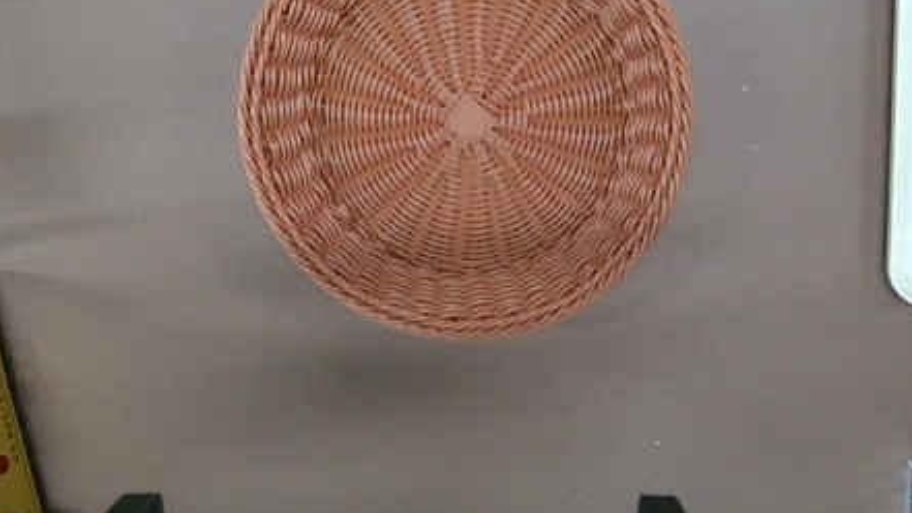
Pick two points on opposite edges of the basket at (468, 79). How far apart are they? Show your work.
True size ~ 29.0 cm
Edges: (240, 108), (691, 108)
Size in pixels = 691 - 240 = 451 px
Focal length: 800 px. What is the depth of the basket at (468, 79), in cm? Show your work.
Distance = focal length * true size / size in pixels = 800 * 29.0 / 451 = 51.4 cm
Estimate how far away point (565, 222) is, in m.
0.570
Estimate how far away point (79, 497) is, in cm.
65.1
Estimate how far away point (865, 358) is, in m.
0.607
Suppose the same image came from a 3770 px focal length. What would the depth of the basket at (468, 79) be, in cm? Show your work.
Distance = focal length * true size / size in pixels = 3770 * 29.0 / 451 = 242.4 cm
